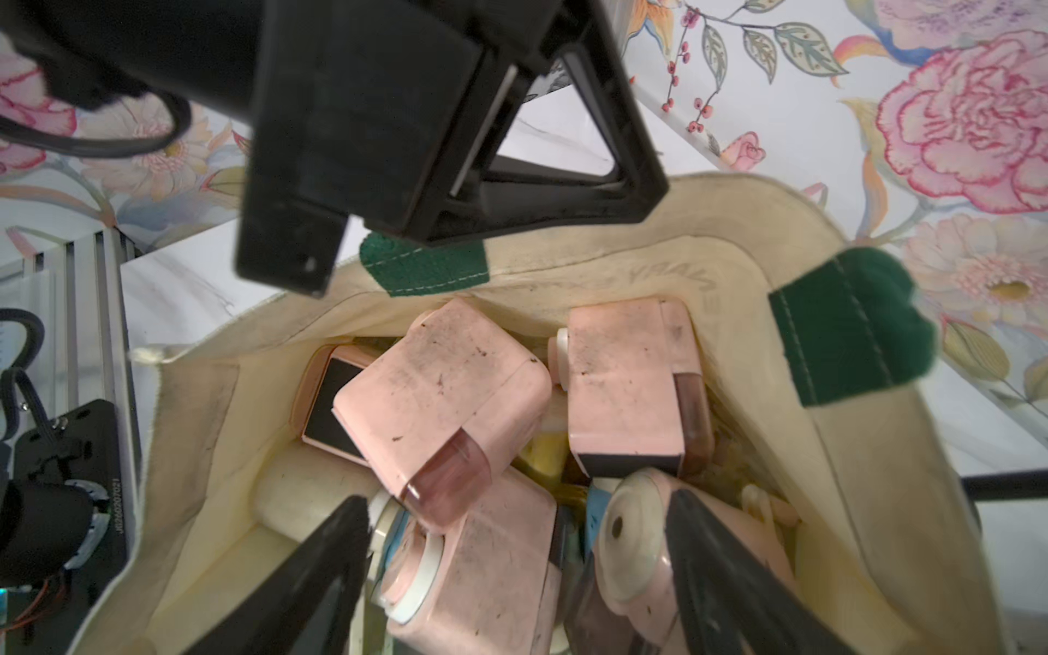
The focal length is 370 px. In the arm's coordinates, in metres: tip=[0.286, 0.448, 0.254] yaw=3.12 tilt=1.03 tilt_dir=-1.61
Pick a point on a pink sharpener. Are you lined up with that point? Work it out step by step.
Pink sharpener: at (498, 566)
Where the gripper would land, going straight down: (509, 540)
Offset right in the image ≈ -0.005 m
Offset up in the image ≈ -0.009 m
Image right, in the arm's axes = (cos(yaw), sin(yaw)) = (cos(3.12), sin(3.12)) = (-1.000, 0.022)
Image up, in the arm's axes = (-sin(yaw), cos(yaw)) = (-0.022, -1.000)
Move = offset right * image right + offset up * image up = -0.005 * (-1.000, 0.022) + (-0.009) * (-0.022, -1.000) = (0.005, 0.009) m
Goal = tip + move = (0.286, 0.448) + (0.005, 0.009) = (0.291, 0.457) m
Distance to move = sqrt(0.005^2 + 0.009^2) = 0.010 m
Lined up (within 0.02 m)? 0.010 < 0.02, so yes
